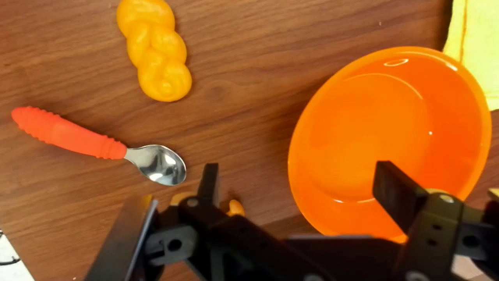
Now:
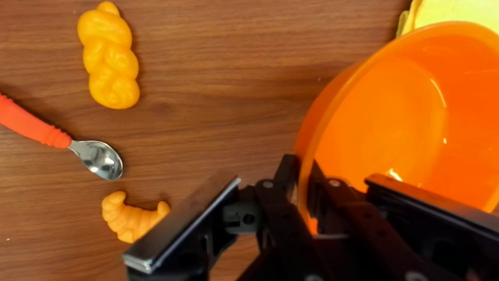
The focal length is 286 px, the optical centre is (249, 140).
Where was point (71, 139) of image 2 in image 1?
[126, 148]
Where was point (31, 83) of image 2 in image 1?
[76, 94]
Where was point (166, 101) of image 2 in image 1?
[219, 84]
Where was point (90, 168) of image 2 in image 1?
[150, 177]
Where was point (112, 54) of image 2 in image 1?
[158, 37]
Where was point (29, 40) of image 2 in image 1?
[67, 46]
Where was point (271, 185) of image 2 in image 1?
on the gripper
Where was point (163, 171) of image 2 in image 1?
[227, 165]
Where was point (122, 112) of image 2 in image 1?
[176, 105]
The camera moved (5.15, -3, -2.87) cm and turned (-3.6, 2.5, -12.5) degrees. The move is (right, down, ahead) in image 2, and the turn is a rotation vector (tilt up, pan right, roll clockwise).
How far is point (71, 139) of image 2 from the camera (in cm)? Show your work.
Match in image 1: (126, 148)
Lens distortion: small
With the camera's turn undone = (126, 148) rotated by (3.6, -2.5, 12.5) degrees = (114, 101)
Parallax in x = 114 − 71 = 43 px
Pixels from centre = 114 − 249 = -135 px
Depth = (focal length × move right − pixels from centre × move ahead) / parallax = (286 × 5.15 − (-135) × (-2.87)) / 43 = (1472.9 − 387.45) / 43 = 1085.45 / 43 = 25.2 cm
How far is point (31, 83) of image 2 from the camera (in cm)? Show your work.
Match in image 1: (76, 94)
Lens distortion: small
With the camera's turn undone = (76, 94) rotated by (3.6, -2.5, 12.5) degrees = (72, 34)
Parallax in y = 34 − 83 = -49 px
Pixels from centre = 34 − 140 = -106 px
Depth = (focal length × move down − pixels from centre × move ahead) / parallax = (286 × (-3) − (-106) × (-2.87)) / (-49) = (-858 − 304.22) / (-49) = -1162.22 / (-49) = 23.7 cm
